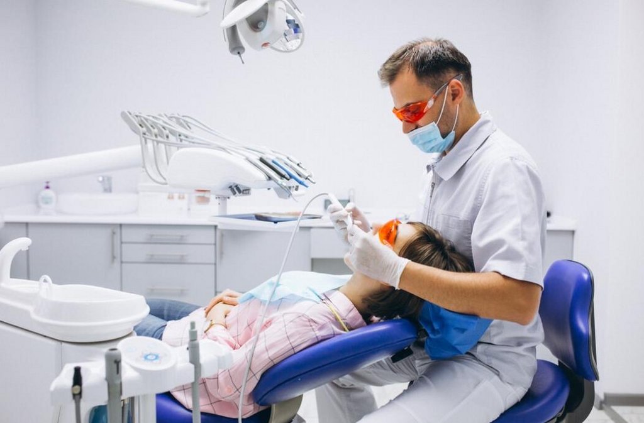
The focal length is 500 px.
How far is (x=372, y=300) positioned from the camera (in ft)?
4.79

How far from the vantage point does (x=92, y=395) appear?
32.0 inches

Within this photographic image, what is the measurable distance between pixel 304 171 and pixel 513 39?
9.11 feet

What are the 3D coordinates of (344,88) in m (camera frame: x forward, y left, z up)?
(3.45, -0.15, 0.84)

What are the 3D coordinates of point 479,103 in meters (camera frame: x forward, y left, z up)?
(3.45, -1.08, 0.74)

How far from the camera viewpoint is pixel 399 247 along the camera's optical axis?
4.68ft

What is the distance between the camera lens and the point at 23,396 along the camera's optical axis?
1203mm

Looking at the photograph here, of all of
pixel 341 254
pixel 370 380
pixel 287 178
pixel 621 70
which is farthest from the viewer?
pixel 341 254

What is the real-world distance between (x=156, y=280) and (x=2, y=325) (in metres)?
1.76

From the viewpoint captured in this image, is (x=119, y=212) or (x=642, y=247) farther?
(x=119, y=212)

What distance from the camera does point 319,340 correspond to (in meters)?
1.33

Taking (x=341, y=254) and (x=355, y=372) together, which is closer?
(x=355, y=372)

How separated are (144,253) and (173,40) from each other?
59.0 inches

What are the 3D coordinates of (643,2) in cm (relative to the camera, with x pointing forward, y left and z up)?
(234, -150, 98)

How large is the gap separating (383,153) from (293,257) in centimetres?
103

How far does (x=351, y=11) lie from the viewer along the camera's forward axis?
3400mm

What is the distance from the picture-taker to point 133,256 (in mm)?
2965

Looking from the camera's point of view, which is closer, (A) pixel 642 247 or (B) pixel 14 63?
(A) pixel 642 247

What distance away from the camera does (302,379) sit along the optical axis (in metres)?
1.20

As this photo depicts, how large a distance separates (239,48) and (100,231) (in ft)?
6.83

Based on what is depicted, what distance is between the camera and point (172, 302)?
1.84 metres

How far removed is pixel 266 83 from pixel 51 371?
8.64ft

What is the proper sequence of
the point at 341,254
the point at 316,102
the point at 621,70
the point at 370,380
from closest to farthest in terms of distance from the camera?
the point at 370,380 < the point at 621,70 < the point at 341,254 < the point at 316,102
